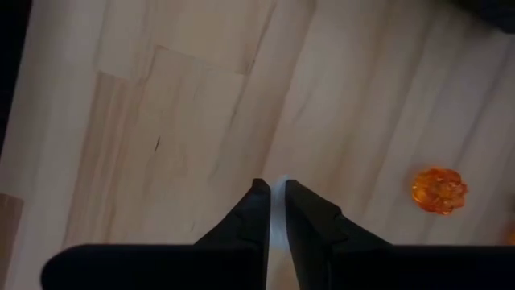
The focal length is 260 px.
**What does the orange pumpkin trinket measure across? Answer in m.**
Approx. 0.025 m

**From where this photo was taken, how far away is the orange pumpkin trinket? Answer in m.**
Approx. 0.125 m

